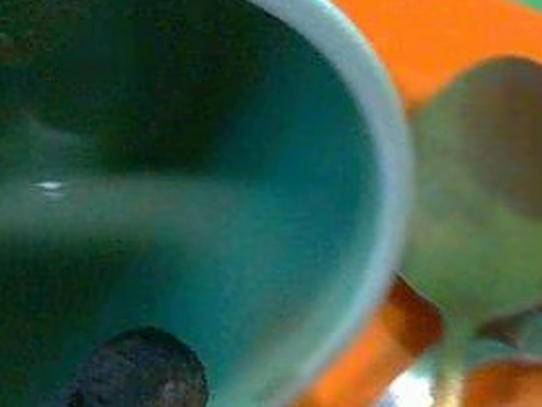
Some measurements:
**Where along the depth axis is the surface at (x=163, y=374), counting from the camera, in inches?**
3.4

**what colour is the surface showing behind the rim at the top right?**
bright orange

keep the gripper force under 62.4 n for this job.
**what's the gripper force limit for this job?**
the gripper force limit is 62.4 n.

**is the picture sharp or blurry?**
pretty blurry and grainy

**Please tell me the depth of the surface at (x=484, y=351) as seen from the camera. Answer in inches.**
5.4

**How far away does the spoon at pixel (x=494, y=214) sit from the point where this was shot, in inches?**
5.7

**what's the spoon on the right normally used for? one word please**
eating

